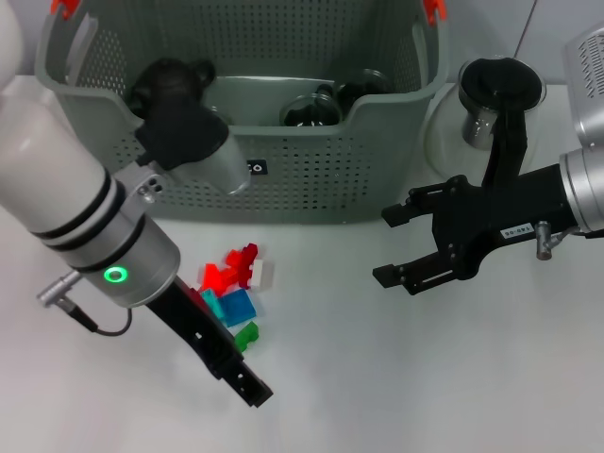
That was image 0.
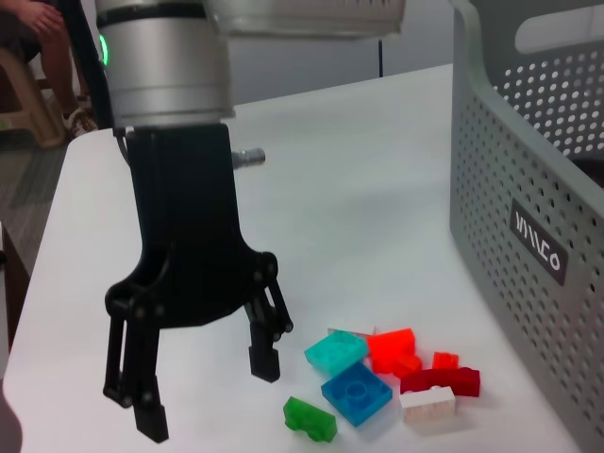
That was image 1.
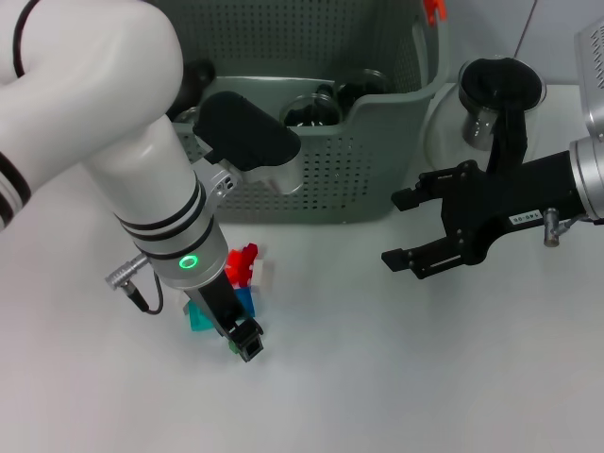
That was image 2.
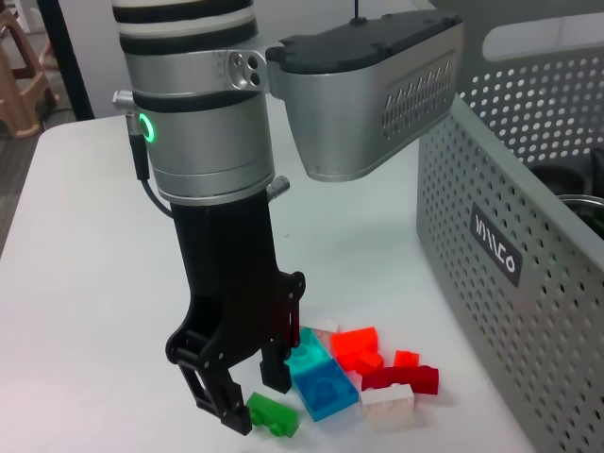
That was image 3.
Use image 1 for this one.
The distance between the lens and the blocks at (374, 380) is 14.2 inches.
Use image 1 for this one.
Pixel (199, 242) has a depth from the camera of 10.5 inches.
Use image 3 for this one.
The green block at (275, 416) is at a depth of 13.7 inches.
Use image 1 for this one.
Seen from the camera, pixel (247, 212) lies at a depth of 21.2 inches.
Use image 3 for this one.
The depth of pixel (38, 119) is 92.2 inches.
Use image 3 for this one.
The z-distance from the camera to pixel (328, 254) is 18.8 inches.
